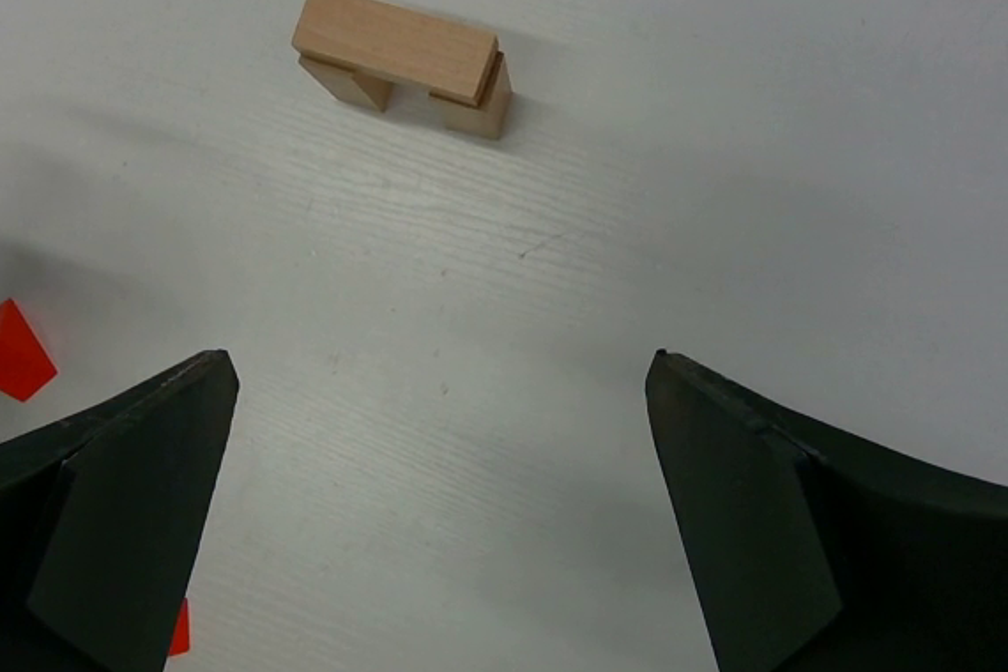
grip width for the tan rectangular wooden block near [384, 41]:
2.6 cm
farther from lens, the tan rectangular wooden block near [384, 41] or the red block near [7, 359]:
the red block
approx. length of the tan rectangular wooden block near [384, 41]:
7.5 cm
